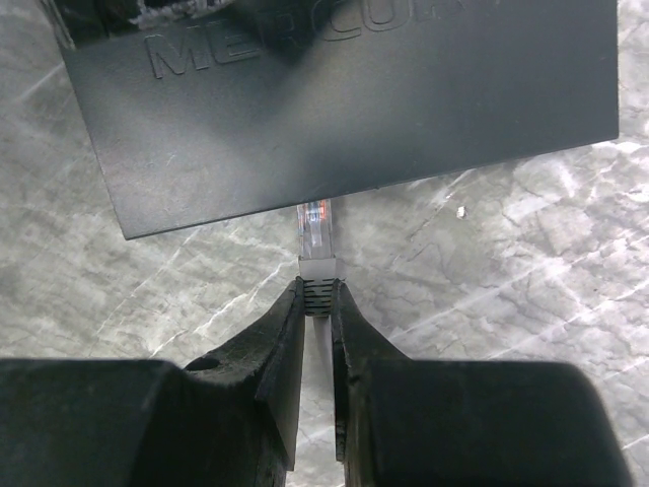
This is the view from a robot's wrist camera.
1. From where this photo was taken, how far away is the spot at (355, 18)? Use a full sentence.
Seen from the camera, the spot at (355, 18) lies at a depth of 11.2 centimetres.
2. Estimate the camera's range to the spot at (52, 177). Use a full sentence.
The estimated depth of the spot at (52, 177) from the camera is 14.6 centimetres.
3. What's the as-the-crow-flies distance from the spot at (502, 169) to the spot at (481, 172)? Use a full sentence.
The 3D distance between the spot at (502, 169) and the spot at (481, 172) comes to 0.8 centimetres.
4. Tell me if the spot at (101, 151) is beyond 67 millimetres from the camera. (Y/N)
Y.
